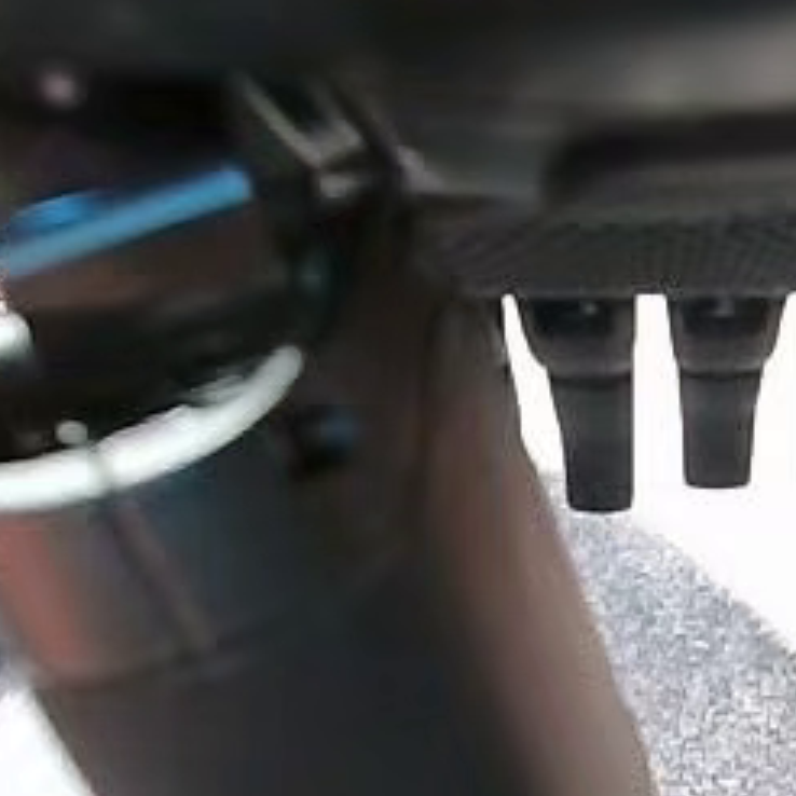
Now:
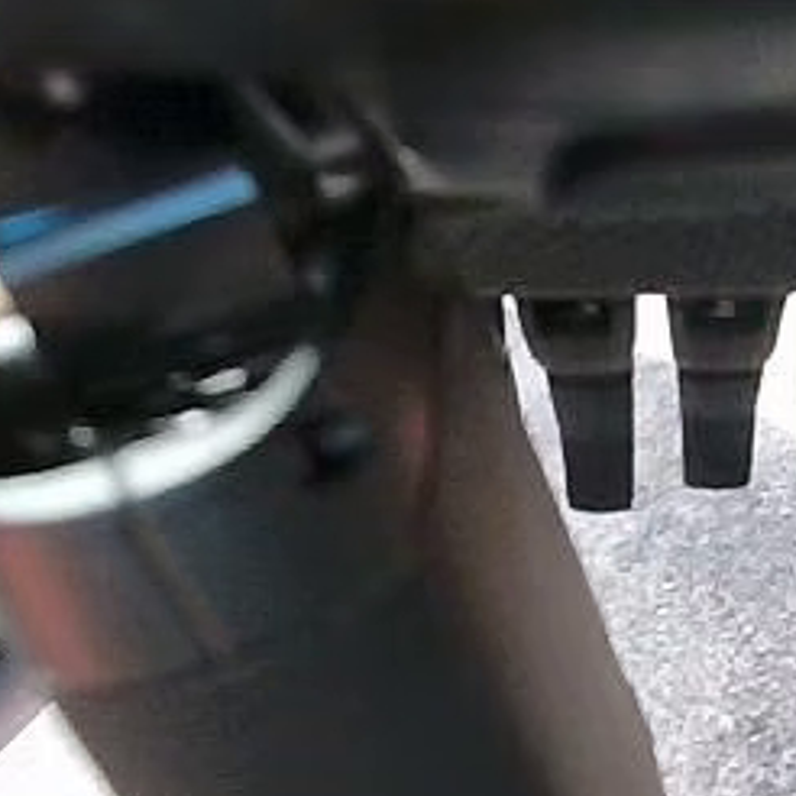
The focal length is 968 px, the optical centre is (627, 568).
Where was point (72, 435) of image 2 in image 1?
on the gripper
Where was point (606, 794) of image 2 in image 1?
on the gripper
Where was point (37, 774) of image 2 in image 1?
out of view
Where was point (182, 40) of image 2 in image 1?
on the gripper
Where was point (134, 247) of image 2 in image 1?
on the gripper
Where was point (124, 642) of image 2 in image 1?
on the gripper
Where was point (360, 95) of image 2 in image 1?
on the gripper
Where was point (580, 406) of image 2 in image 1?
on the gripper
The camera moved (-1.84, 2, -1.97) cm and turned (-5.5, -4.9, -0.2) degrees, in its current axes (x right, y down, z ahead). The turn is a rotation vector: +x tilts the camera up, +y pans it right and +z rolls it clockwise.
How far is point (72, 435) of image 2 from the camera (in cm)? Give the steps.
Match in image 1: it moves with the camera, so can't triangulate
Estimated depth ≈ 5.6 cm
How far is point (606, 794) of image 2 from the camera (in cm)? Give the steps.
Match in image 1: it moves with the camera, so can't triangulate
Estimated depth ≈ 7.3 cm
